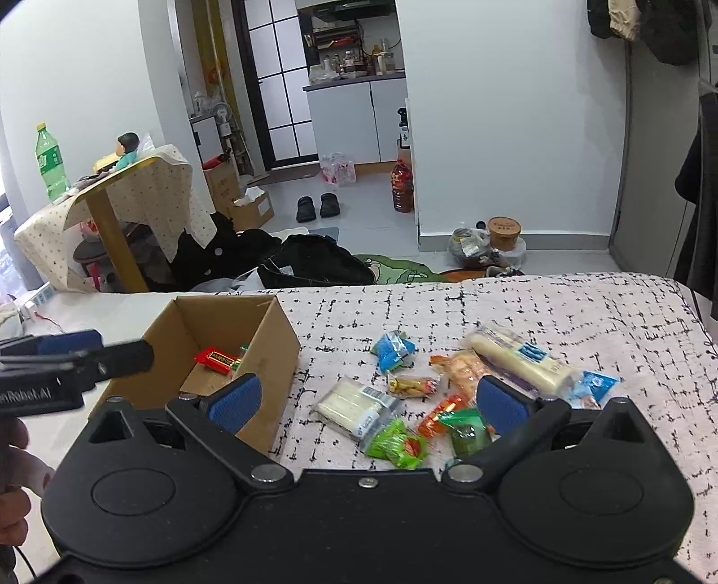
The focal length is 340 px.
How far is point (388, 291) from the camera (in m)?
0.48
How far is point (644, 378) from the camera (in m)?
0.25
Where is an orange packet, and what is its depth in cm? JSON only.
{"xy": [442, 413], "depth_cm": 28.2}
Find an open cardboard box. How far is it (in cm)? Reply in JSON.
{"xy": [274, 342], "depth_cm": 32.6}
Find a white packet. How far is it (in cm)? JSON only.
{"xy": [355, 407], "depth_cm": 30.8}
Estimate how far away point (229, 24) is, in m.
2.17
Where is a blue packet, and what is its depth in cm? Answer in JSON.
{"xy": [394, 349], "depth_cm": 36.5}
